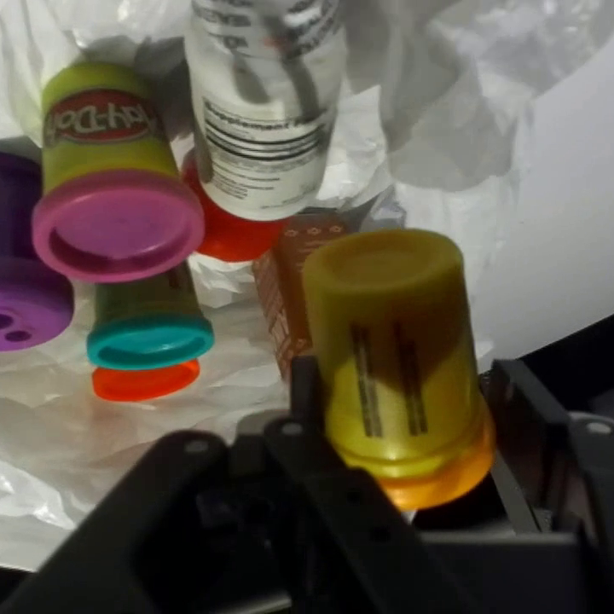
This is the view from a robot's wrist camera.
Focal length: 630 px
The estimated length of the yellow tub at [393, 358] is 7 cm.
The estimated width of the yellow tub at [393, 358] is 4 cm.
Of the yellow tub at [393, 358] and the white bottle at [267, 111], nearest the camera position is the yellow tub.
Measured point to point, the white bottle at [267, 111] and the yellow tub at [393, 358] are 8 cm apart.
